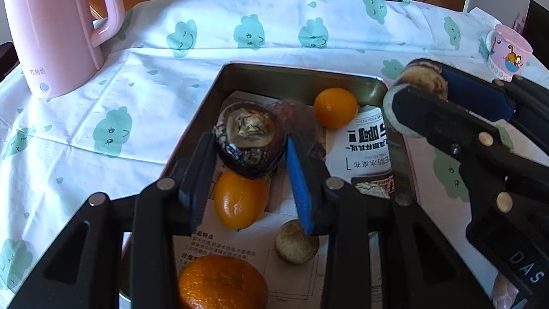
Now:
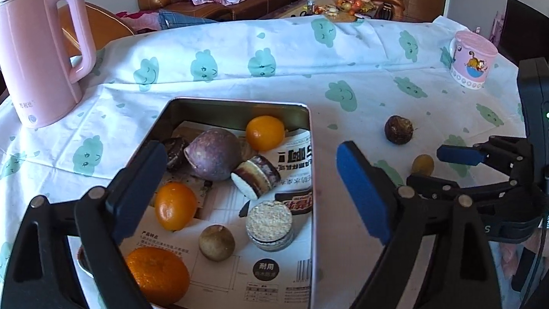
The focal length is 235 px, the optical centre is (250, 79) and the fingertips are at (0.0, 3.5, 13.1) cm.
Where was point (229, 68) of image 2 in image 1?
[278, 36]
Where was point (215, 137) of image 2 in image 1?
[293, 111]
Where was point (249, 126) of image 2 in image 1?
[318, 99]
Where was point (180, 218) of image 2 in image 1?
[250, 213]
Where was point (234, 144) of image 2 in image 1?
[311, 119]
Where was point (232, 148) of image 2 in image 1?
[310, 124]
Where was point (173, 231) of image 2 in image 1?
[238, 229]
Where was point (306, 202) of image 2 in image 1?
[387, 187]
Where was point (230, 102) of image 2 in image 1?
[297, 70]
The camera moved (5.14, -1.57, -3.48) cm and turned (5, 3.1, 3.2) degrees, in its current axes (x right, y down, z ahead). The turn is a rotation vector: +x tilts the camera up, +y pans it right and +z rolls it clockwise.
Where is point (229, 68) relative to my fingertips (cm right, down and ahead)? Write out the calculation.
Match in image 1: (278, 36)
Lens distortion: small
Without the rotation = (278, 36) rotated by (-5, -3.1, -3.2) degrees = (263, 56)
Parallax in x = 263 - 229 = 34 px
Pixels from centre = 263 - 250 = 13 px
Depth = (focal length × move right - pixels from centre × move ahead) / parallax = (235 × 5.14 - 13 × (-3.48)) / 34 = (1207.9 - (-45.24)) / 34 = 1253.14 / 34 = 36.9 cm
Right of the camera ≈ -3.2 cm
Down from the camera ≈ -1.9 cm
Offset = (right, down, depth) - fingertips = (-3.2, -1.9, 36.9) - (0.0, 3.5, 13.1) = (-3.2, -5.4, 23.8) cm
Between the fingers? no
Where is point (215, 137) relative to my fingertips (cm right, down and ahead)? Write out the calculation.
Match in image 1: (293, 111)
Lens distortion: small
Without the rotation = (293, 111) rotated by (-5, -3.1, -3.2) degrees = (283, 130)
Parallax in x = 283 - 215 = 68 px
Pixels from centre = 283 - 250 = 33 px
Depth = (focal length × move right - pixels from centre × move ahead) / parallax = (235 × 5.14 - 33 × (-3.48)) / 68 = (1207.9 - (-114.84)) / 68 = 1322.74 / 68 = 19.5 cm
Right of the camera = (x - centre x) × depth / focal length = (215 - 250) × 19.5 / 235 = -2.9 cm
Down from the camera = (y - centre y) × depth / focal length = (137 - 79) × 19.5 / 235 = 4.8 cm
Offset = (right, down, depth) - fingertips = (-2.9, 4.8, 19.5) - (0.0, 3.5, 13.1) = (-2.9, 1.3, 6.4) cm
Between the fingers? no
